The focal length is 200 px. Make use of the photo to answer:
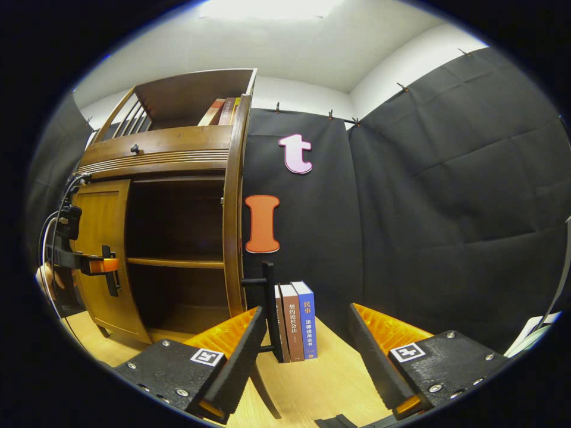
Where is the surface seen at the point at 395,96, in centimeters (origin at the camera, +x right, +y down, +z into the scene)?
(60.6, -77.7, 75.5)

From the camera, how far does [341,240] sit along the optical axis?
0.95 meters

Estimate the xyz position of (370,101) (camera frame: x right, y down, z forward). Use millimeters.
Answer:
(901, -1424, 1608)

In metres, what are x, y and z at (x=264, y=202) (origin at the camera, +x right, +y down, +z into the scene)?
(-0.105, -0.065, 0.936)

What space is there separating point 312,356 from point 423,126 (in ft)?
3.63

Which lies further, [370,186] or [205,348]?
[370,186]

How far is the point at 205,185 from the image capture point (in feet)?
1.60

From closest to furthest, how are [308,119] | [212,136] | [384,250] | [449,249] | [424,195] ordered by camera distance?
[212,136] < [449,249] < [424,195] < [384,250] < [308,119]

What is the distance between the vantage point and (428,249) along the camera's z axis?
0.57 metres

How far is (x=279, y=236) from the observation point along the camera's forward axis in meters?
0.92

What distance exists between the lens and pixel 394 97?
2.498 ft

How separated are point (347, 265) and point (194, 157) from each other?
87.5 centimetres

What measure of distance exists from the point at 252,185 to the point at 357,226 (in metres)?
0.60

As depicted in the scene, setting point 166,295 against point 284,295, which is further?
point 166,295

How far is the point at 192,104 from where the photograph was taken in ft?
2.30

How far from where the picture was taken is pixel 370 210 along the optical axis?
0.95m

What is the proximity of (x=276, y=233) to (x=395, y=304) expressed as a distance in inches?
27.15

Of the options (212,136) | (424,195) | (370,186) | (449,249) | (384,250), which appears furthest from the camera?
(370,186)

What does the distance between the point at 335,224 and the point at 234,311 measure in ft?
2.93

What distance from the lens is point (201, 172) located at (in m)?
0.41

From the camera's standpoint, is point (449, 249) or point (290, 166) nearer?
point (449, 249)

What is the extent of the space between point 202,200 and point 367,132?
1.06 metres

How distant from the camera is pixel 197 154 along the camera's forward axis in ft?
1.32
